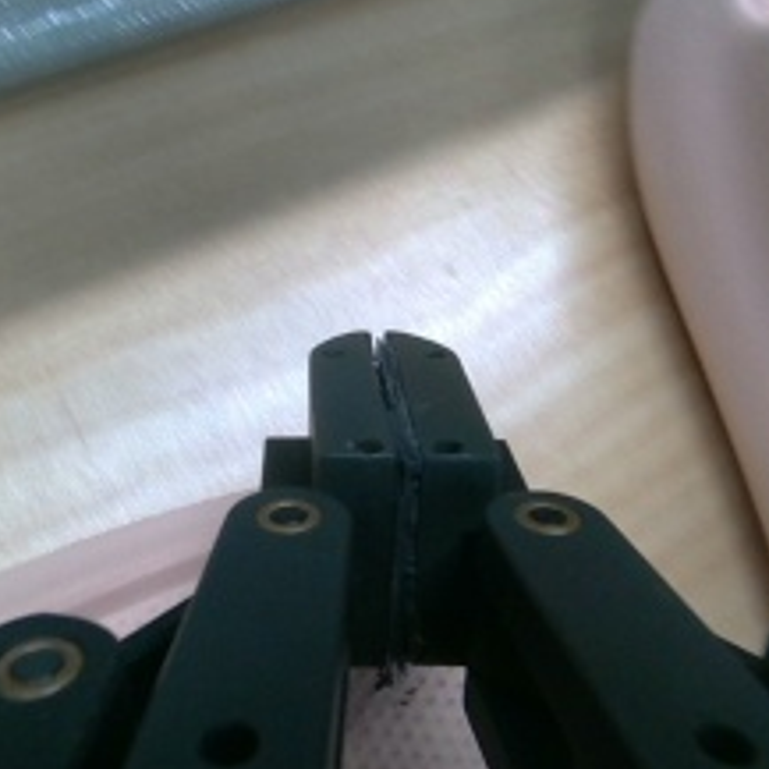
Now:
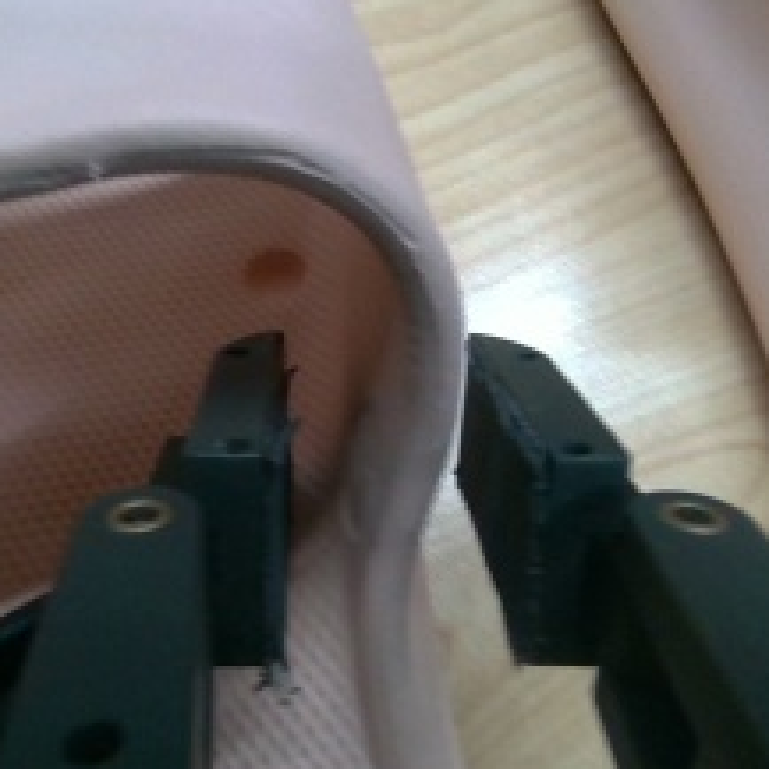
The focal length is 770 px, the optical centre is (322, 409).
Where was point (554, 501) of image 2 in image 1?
on the gripper
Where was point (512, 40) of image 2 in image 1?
[546, 319]
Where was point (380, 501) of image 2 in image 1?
out of view
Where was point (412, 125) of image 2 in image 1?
hidden
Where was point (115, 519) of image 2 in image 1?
on the gripper
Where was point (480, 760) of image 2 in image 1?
out of view
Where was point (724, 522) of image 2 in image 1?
on the gripper
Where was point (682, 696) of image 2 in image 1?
on the gripper
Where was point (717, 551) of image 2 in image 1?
on the gripper
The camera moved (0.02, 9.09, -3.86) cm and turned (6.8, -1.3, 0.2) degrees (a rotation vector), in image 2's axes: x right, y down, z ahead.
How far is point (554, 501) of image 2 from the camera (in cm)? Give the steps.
Match in image 1: it moves with the camera, so can't triangulate
Estimated depth ≈ 7.8 cm
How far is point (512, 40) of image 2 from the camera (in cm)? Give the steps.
Match in image 1: (546, 319)
Lens distortion: small
Corrected for the turn = (546, 319) rotated by (-6.8, 1.3, -0.2) degrees = (563, 410)
Disparity in y = 410 - 40 = 370 px
Pixels from centre = 410 - 409 = 1 px
Depth = (focal length · move down - pixels from centre · move ahead) / disparity = (770 · 9.09 - 1 · (-3.86)) / 370 = (6999.3 - (-3.86)) / 370 = 7003.16 / 370 = 18.9 cm
